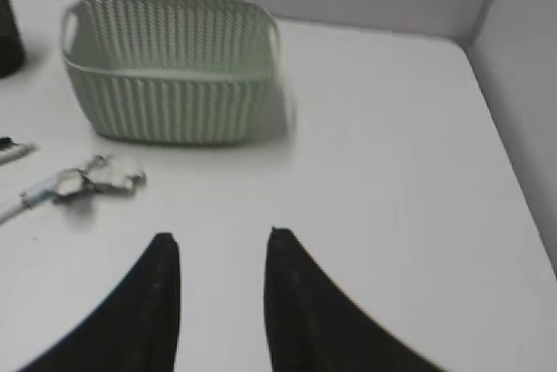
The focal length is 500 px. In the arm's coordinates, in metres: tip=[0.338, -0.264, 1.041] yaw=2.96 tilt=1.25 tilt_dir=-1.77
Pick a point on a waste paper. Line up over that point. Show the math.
Waste paper: at (109, 176)
Going straight down, the gripper lands: below the image
Offset right in the image ≈ -0.085 m
Offset up in the image ≈ 0.264 m
Image right, in the arm's axes = (cos(yaw), sin(yaw)) = (cos(2.96), sin(2.96)) = (-0.984, 0.181)
Image up, in the arm's axes = (-sin(yaw), cos(yaw)) = (-0.181, -0.984)
Move = offset right · image right + offset up · image up = -0.085 · (-0.984, 0.181) + 0.264 · (-0.181, -0.984) = (0.036, -0.275) m
New position = tip + move = (0.338, -0.264) + (0.036, -0.275) = (0.374, -0.539) m
Length of the move = √(0.036² + (-0.275)²) = 0.277 m
Lined up already (within 0.02 m)? 0.277 ≥ 0.02, so no
